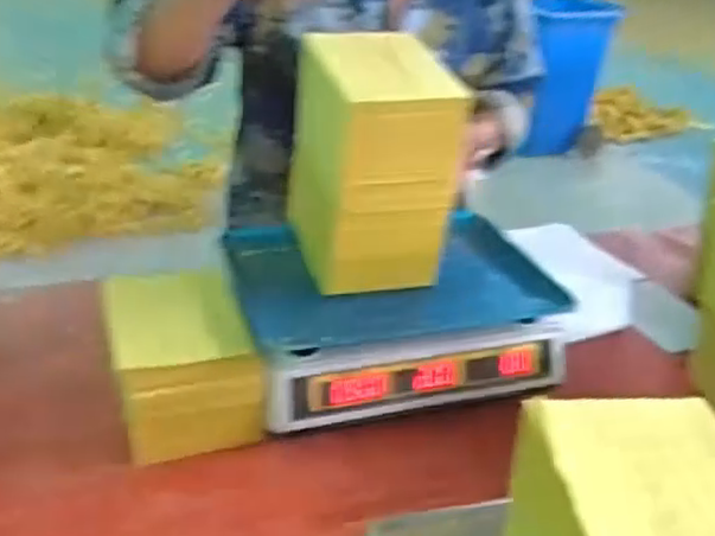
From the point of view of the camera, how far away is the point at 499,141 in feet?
3.764

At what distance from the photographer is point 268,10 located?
3.308 feet

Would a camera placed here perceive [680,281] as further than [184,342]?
Yes

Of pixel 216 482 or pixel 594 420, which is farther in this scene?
pixel 216 482

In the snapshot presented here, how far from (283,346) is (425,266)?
0.171 metres

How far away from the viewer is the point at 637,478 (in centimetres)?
43.3

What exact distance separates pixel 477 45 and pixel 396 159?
0.436 metres

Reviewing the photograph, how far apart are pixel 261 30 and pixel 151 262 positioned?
192.9cm

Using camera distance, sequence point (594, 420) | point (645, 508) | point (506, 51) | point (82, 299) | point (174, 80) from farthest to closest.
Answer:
point (506, 51)
point (174, 80)
point (82, 299)
point (594, 420)
point (645, 508)

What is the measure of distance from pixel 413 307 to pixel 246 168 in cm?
39.7

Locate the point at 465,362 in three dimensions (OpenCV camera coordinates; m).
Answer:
(0.106, 0.093, 0.785)

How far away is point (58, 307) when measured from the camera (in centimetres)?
87.3

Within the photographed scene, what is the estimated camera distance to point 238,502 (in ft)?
2.199

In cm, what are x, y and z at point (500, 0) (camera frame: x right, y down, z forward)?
(20.3, -37.8, 112.4)

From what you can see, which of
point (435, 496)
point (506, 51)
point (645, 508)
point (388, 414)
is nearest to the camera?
point (645, 508)

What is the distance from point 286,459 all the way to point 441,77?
384 millimetres

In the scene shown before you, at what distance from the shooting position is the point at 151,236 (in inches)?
113.58

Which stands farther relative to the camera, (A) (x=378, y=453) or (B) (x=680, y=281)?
(B) (x=680, y=281)

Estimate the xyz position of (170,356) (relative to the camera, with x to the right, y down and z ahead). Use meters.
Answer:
(-0.159, 0.075, 0.680)

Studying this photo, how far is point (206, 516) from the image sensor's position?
2.163ft

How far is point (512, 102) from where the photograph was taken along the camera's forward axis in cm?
115.9

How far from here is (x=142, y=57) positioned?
3.007ft

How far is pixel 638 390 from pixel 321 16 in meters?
0.610
